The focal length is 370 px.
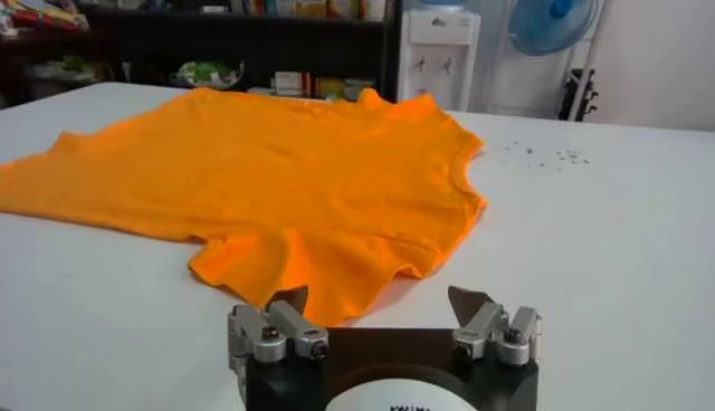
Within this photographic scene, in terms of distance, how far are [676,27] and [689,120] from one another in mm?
462

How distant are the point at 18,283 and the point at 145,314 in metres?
0.116

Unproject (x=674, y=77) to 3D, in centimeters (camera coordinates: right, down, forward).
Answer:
(144.0, -59.6, 167.3)

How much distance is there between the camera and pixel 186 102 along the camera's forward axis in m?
0.673

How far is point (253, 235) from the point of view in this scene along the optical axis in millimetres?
332

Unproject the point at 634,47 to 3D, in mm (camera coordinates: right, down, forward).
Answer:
(1231, -721, 1640)

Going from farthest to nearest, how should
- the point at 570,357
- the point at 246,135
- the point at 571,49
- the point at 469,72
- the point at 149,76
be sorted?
the point at 149,76 > the point at 571,49 > the point at 469,72 > the point at 246,135 > the point at 570,357

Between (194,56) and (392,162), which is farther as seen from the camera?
(194,56)

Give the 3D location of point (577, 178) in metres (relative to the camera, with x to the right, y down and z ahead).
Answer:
(0.261, -0.035, 0.441)

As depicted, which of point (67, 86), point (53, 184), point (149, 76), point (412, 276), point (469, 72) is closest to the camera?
point (412, 276)

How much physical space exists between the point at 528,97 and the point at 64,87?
2.760 meters

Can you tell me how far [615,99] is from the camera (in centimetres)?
177.3

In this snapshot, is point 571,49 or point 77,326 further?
point 571,49

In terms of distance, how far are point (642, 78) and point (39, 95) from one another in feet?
11.127

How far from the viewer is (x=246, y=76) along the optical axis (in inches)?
81.38

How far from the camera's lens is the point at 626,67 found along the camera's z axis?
168.8cm

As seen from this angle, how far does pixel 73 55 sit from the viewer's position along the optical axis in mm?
2264

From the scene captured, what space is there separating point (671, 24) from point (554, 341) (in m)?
1.995

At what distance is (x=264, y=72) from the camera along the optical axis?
2.029 m

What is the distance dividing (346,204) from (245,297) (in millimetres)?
150

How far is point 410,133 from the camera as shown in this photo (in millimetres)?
552

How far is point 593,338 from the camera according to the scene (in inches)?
9.61

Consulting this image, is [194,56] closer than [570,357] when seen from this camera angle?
No
